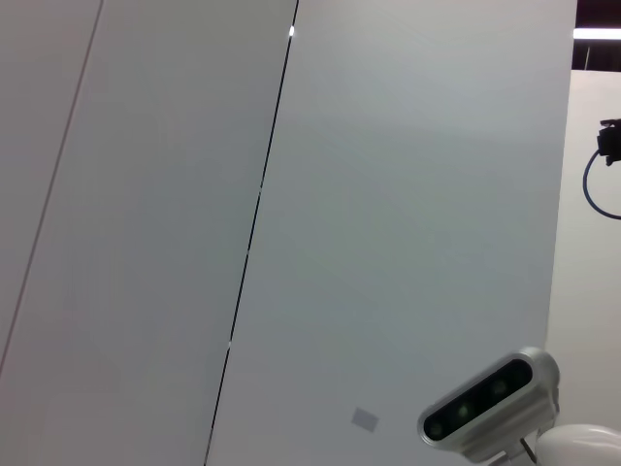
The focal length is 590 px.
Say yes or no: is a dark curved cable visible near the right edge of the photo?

Yes

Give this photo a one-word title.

Panels

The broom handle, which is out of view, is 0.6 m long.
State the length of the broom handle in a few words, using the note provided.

0.6 m

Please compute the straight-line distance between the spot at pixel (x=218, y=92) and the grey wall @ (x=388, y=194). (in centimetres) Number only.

26.0

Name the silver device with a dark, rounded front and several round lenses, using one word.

Camera

